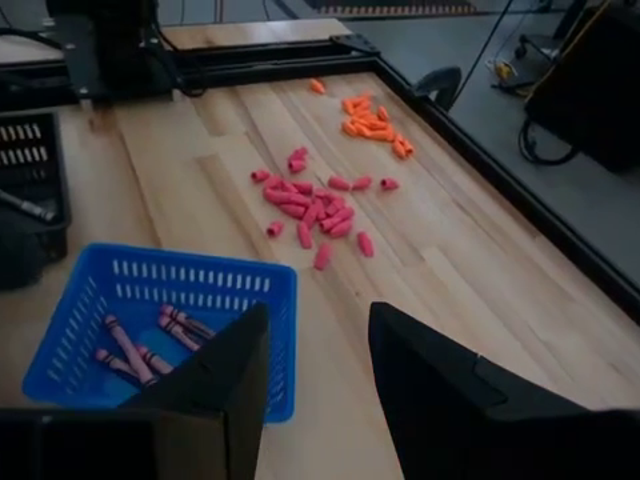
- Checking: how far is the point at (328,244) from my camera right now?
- Around 419 millimeters.
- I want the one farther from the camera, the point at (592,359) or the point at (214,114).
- The point at (214,114).
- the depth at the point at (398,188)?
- Around 498 millimeters.
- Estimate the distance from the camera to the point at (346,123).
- Around 554 millimeters.
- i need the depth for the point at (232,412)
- Around 62 millimeters.
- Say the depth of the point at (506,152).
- Around 2194 millimeters.
